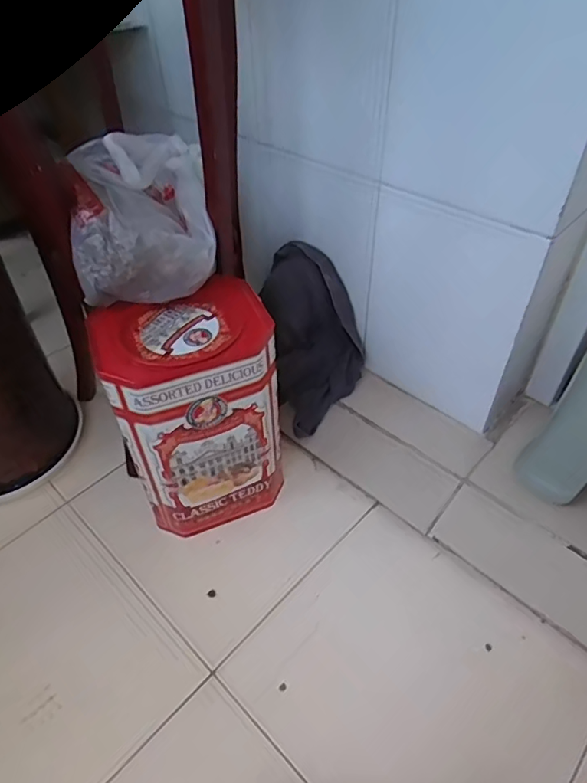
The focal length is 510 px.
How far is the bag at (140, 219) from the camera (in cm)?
51.3
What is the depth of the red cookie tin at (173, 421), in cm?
60.0
